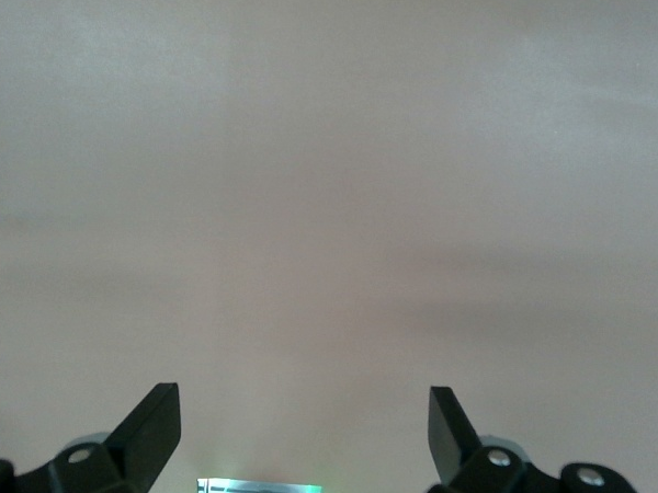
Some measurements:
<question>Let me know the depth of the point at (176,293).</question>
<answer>Around 599 millimeters.</answer>
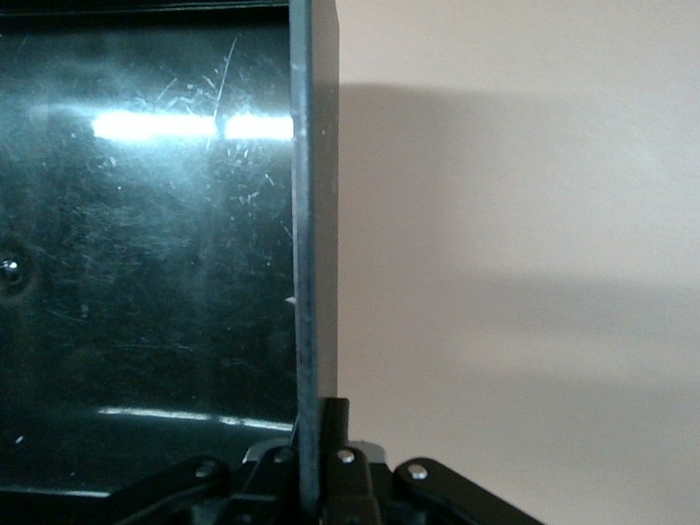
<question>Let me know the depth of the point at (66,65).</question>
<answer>Around 188 millimeters.</answer>
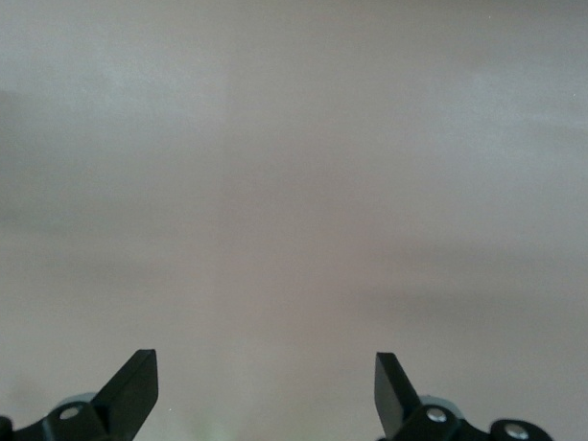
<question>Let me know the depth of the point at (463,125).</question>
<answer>Around 558 millimeters.</answer>
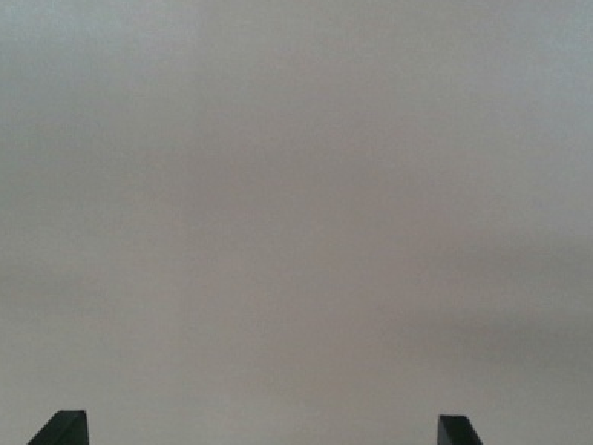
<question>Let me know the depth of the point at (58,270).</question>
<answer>Around 621 millimeters.</answer>
